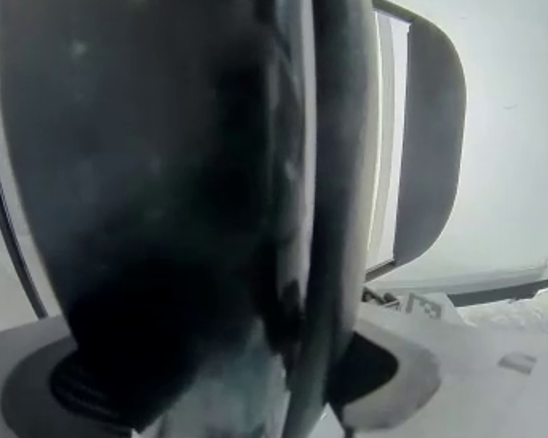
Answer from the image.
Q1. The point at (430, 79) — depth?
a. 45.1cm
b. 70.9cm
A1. a

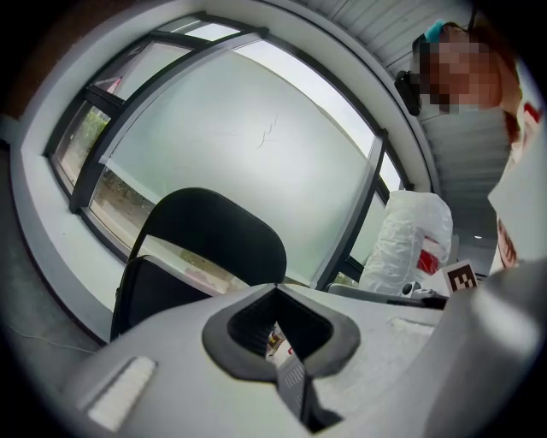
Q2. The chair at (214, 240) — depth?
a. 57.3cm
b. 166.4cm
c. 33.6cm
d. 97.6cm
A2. c

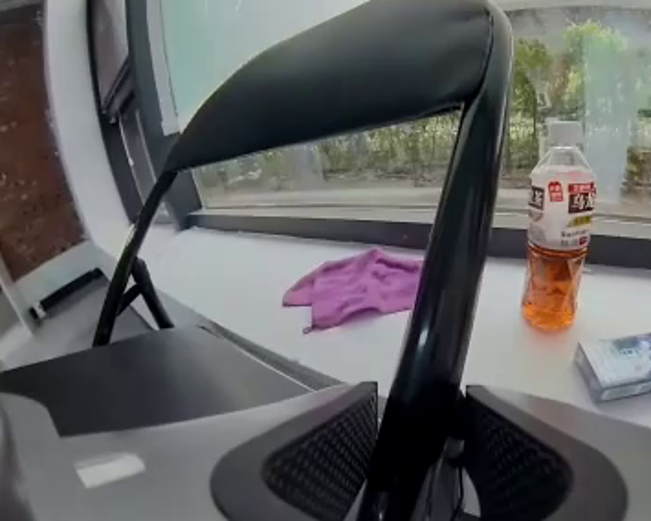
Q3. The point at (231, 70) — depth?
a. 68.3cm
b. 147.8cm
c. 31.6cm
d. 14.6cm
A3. a

